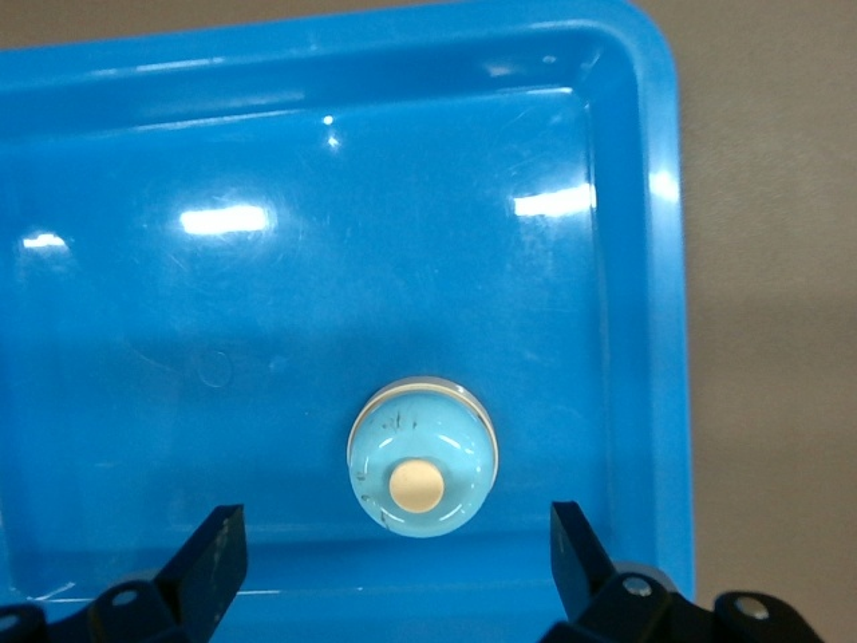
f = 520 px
- Tell me how much farther the gripper must advance to line up with the tray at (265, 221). Use metres. Just the number.
= 0.071
- to point at the tray how must the gripper move in left right and up down
Use metres.
= 0.060 to the left / 0.096 up
